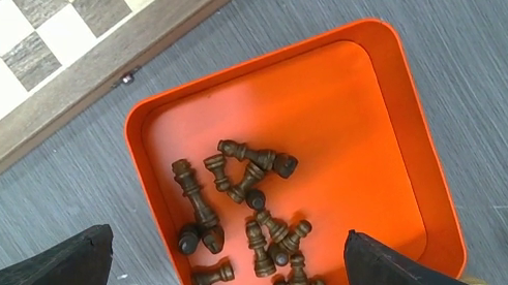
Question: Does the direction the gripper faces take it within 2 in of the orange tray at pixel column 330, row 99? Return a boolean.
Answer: false

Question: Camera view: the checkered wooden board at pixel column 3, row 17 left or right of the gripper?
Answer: left

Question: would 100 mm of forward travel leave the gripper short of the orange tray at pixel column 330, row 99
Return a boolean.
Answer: true

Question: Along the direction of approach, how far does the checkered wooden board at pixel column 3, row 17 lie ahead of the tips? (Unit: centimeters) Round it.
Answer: approximately 18 cm

